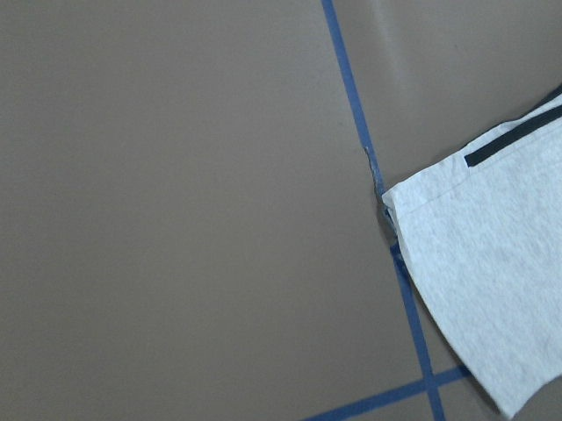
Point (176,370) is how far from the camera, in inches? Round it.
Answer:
12
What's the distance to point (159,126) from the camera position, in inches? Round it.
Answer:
13
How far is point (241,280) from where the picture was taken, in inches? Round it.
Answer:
13
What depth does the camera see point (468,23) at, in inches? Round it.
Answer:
16
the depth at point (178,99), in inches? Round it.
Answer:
13
